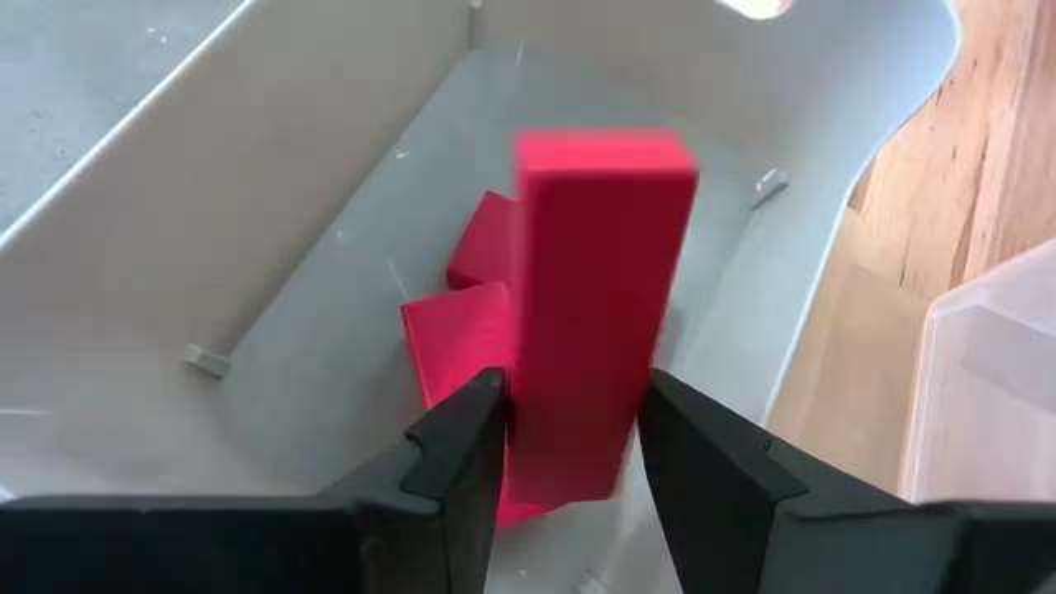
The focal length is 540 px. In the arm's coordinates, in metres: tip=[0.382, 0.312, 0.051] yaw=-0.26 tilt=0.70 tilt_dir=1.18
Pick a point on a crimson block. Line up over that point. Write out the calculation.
Crimson block: at (596, 314)
Where the gripper would land: (581, 395)
Error right in the picture ≈ -0.004 m
Error up in the picture ≈ 0.007 m
Picture right, in the arm's axes = (cos(yaw), sin(yaw)) = (cos(-0.26), sin(-0.26)) = (0.966, -0.257)
Picture up, in the arm's axes = (-sin(yaw), cos(yaw)) = (0.257, 0.966)
Move = error right × picture right + error up × picture up = -0.004 × (0.966, -0.257) + 0.007 × (0.257, 0.966) = (-0.002, 0.008) m
Goal = tip + move = (0.382, 0.312) + (-0.002, 0.008) = (0.380, 0.320) m
Length of the move = √((-0.002)² + 0.008²) = 0.008 m
Lined up to begin with (within 0.02 m)? 0.008 < 0.02, so yes
